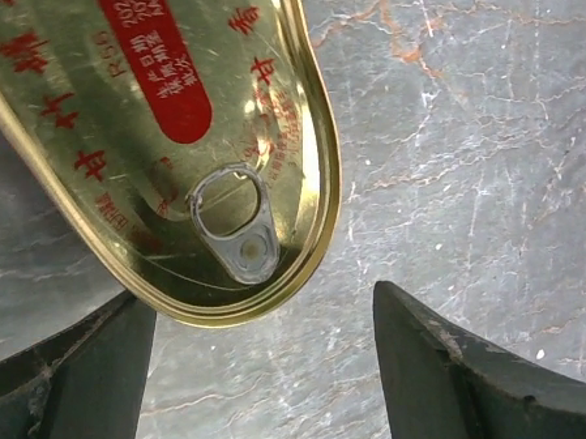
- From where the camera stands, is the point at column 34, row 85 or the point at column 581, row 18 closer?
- The point at column 34, row 85
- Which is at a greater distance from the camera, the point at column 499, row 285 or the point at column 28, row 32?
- The point at column 499, row 285
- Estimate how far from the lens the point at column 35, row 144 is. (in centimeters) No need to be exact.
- Around 10 cm
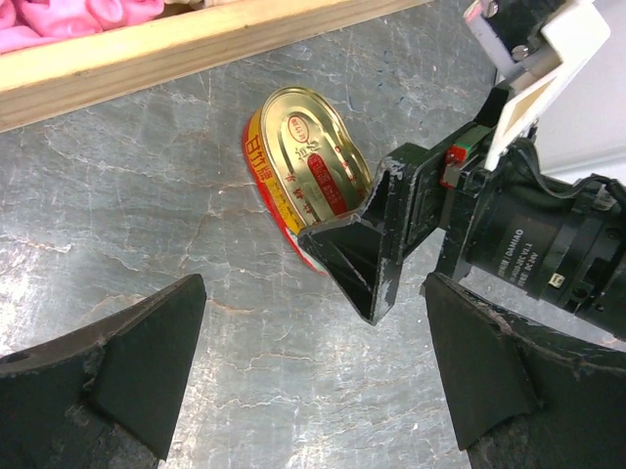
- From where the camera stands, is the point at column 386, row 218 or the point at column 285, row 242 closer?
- The point at column 386, row 218
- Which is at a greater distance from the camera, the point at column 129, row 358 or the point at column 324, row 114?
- The point at column 324, row 114
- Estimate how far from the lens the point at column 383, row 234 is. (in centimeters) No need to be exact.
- Around 17 cm
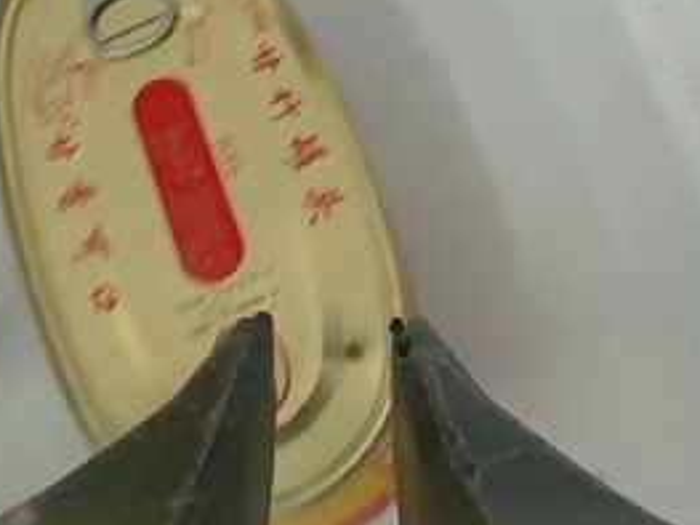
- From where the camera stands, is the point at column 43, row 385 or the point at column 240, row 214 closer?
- The point at column 240, row 214
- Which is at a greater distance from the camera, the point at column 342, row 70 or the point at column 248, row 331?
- The point at column 342, row 70
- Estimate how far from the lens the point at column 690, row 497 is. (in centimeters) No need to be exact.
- Around 20 cm
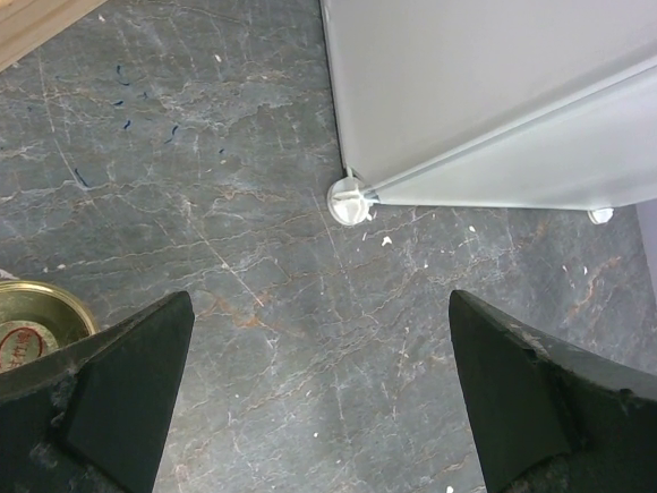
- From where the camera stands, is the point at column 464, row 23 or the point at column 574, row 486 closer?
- The point at column 574, row 486
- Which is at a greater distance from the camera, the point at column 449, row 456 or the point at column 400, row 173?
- The point at column 449, row 456
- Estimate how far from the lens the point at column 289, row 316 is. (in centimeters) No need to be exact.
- Around 30 cm
